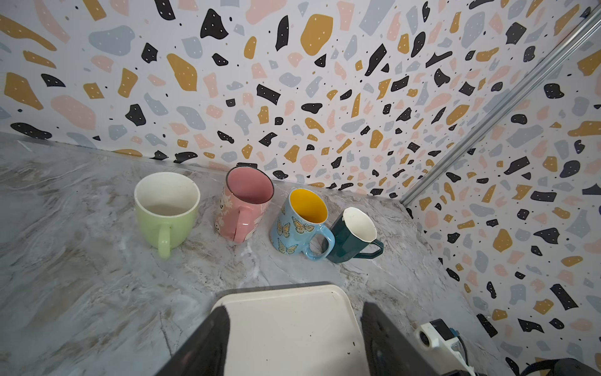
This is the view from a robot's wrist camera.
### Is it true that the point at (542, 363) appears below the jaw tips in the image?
Yes.

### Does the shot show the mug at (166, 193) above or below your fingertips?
The mug at (166, 193) appears above the fingertips in the shot.

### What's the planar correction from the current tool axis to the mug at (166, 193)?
Aligning the claw with the mug at (166, 193) in the end effector's frame takes 206 mm to the left and 58 mm down.

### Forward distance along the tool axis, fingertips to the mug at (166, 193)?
The fingertips would come level with the mug at (166, 193) after a forward move of 246 mm.

